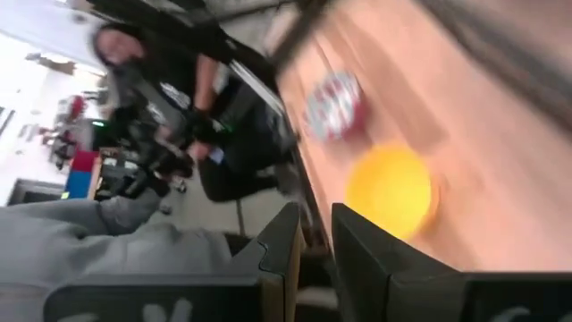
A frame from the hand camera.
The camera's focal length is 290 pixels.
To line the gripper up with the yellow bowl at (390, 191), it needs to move 11.6 centimeters right.
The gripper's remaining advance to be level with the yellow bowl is 22.5 centimeters.
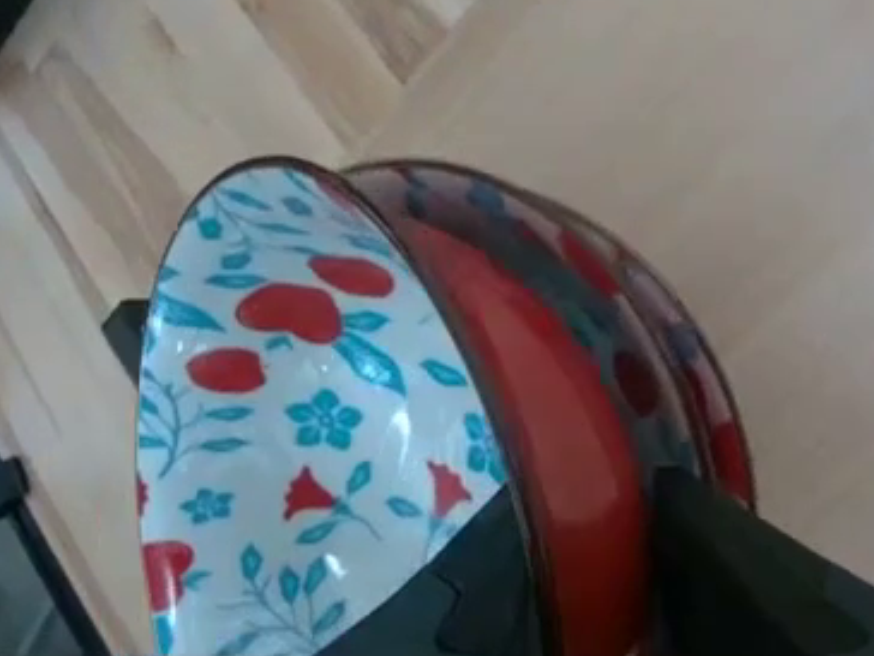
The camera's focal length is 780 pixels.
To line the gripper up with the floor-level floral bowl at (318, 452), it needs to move 5.2 centimeters left.
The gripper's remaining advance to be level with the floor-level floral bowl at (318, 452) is 4.2 centimeters.
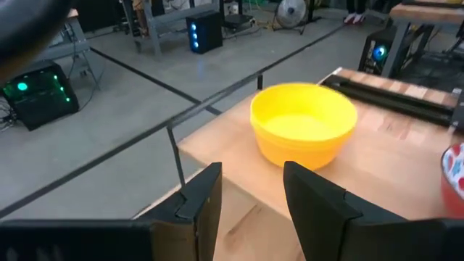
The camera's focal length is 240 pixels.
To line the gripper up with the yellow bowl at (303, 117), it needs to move 8.5 centimeters right.
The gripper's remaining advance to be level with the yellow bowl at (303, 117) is 21.4 centimeters.
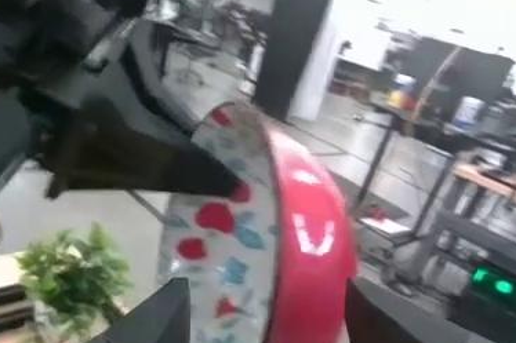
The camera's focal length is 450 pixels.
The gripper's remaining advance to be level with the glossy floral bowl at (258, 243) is 10.1 centimeters.
